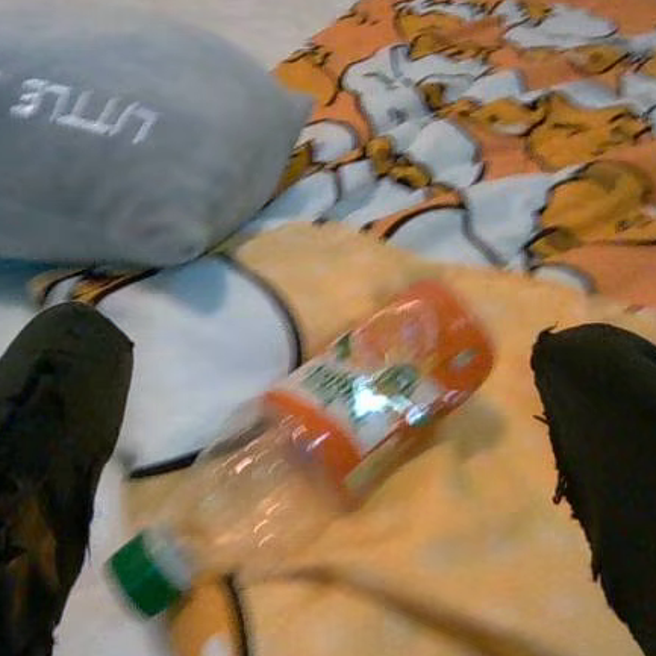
If the robot clears objects from left to right in the image, which does it pick first, the plastic bottle at x=312, y=456 or the cap at x=147, y=588?
The cap.

Which way should I push the plastic bottle at x=312, y=456 to get it farther from the cap at x=147, y=588: right or left, from the camera's view?
Right.

If the cap at x=147, y=588 and the plastic bottle at x=312, y=456 were moved into a crowded drawer, which would need the smaller clear patch, the cap at x=147, y=588 or the plastic bottle at x=312, y=456?
The cap.

Which one would leave more free room on a small plate if set down on it, the cap at x=147, y=588 or the plastic bottle at x=312, y=456?
The cap.

